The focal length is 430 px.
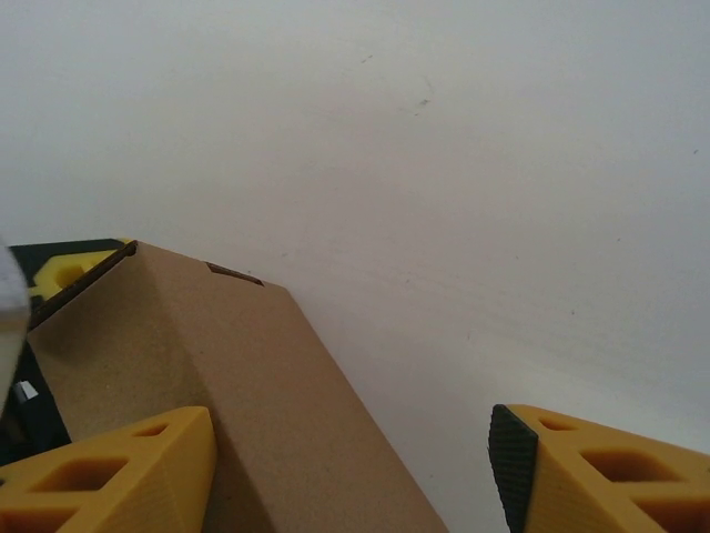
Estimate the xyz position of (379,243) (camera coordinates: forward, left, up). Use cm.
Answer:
(19.3, -1.0, 1.0)

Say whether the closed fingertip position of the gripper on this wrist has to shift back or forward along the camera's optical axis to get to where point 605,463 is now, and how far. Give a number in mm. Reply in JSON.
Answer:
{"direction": "back", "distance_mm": 20}

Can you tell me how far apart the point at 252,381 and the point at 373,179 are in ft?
0.382

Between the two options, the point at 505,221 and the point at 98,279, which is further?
the point at 505,221

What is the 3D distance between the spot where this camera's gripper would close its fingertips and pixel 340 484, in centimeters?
3.2

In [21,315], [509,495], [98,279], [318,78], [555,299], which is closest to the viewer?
[21,315]

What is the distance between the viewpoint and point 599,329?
17.1 cm

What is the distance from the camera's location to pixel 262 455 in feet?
0.311

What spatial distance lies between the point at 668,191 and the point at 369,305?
13.3cm

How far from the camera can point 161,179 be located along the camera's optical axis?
0.218 m

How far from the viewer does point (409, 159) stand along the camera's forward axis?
0.199 m

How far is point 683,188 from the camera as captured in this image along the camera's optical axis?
0.177 metres

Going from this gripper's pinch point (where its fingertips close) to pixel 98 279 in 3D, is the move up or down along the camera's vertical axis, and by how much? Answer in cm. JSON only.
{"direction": "up", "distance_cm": 3.2}

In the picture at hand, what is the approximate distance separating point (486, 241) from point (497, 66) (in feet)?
0.280

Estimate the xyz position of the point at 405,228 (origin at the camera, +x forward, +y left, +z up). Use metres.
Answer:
(0.193, -0.021, 0.017)

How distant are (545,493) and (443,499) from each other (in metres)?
0.110

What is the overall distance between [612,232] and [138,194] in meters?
0.222

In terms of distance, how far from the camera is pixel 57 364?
0.354 feet

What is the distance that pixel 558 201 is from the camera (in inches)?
7.26

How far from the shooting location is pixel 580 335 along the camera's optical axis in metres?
0.172

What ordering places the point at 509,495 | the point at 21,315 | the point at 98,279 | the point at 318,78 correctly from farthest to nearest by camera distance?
the point at 318,78 > the point at 98,279 > the point at 509,495 > the point at 21,315

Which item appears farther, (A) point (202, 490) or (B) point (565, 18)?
(B) point (565, 18)

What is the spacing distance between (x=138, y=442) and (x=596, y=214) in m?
0.182

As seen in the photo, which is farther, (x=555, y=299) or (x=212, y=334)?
(x=555, y=299)

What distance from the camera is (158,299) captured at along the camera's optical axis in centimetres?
10.7

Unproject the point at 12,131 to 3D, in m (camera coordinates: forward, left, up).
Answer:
(0.241, 0.194, 0.075)

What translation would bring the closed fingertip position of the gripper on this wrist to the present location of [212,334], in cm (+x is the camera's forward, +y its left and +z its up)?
(2.0, 3.9, 1.8)
